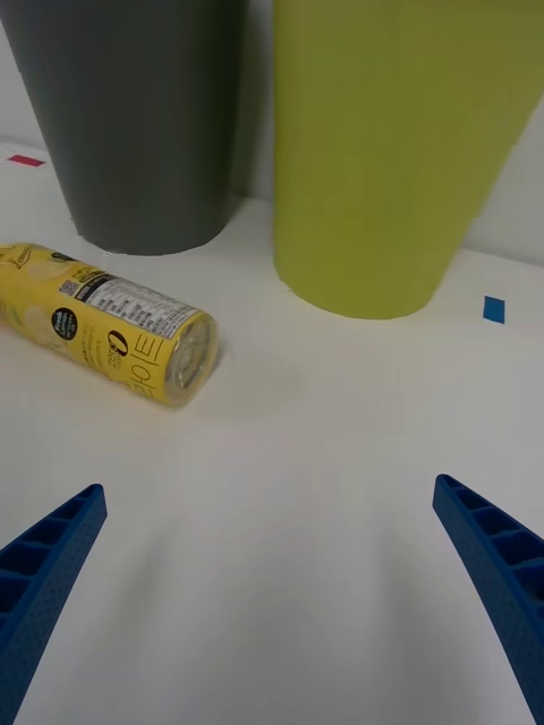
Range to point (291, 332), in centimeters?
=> 36.0 cm
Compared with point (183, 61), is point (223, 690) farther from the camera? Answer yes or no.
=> no
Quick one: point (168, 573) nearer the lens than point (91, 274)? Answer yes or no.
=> yes
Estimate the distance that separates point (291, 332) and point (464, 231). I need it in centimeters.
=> 15.7 cm
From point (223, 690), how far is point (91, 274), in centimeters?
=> 24.3 cm
